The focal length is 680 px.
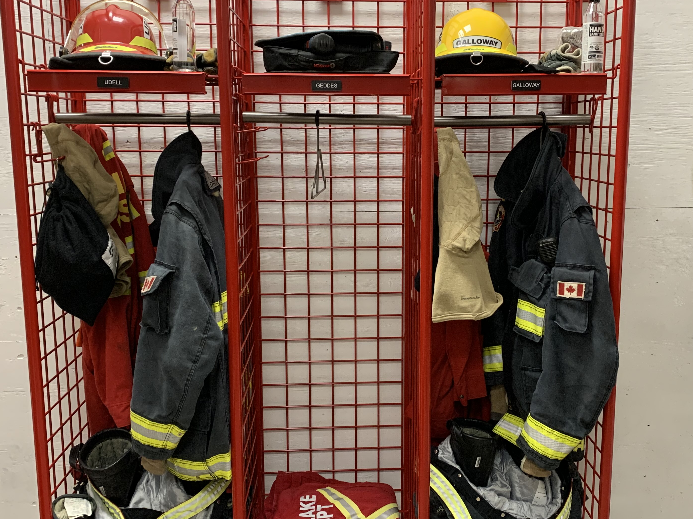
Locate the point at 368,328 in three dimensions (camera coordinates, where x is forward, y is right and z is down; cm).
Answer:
(238, 8, 24)

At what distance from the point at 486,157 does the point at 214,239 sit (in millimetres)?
951

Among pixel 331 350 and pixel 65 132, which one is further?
pixel 331 350

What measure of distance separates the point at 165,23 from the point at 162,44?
0.20 meters

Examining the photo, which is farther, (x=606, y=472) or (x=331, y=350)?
(x=331, y=350)

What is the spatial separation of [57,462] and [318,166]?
1.40 m

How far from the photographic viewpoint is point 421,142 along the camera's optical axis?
1759 mm

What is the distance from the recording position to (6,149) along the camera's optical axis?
7.45 feet

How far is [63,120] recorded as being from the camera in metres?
1.97

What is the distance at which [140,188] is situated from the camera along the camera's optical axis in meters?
2.30

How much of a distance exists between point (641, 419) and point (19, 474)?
223 centimetres

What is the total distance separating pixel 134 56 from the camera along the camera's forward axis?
70.7 inches

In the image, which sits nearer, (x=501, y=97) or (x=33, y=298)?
(x=33, y=298)

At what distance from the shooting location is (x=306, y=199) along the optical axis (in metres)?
2.28

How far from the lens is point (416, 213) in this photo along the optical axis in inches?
81.2

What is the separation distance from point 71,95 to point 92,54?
0.45m

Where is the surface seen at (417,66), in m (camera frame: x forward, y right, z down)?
(2.13, 0.22, -0.61)

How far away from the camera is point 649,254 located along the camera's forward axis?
7.65ft

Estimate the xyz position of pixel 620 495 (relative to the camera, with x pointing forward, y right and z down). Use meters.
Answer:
(2.47, 1.03, 0.88)

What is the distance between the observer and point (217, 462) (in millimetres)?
1931

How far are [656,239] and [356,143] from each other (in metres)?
1.11
